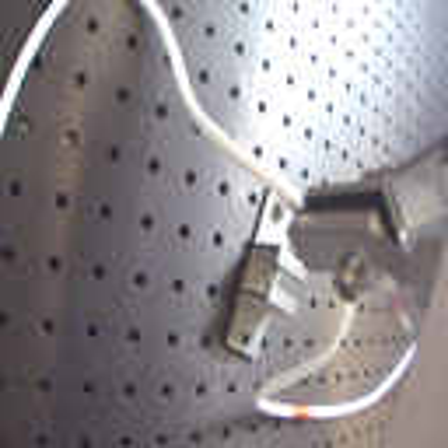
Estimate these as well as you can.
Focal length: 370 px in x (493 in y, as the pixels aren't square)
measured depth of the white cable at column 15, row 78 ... 15.0 centimeters
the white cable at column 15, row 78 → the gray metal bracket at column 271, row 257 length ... 16.7 centimeters
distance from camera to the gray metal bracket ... 23.3 centimeters
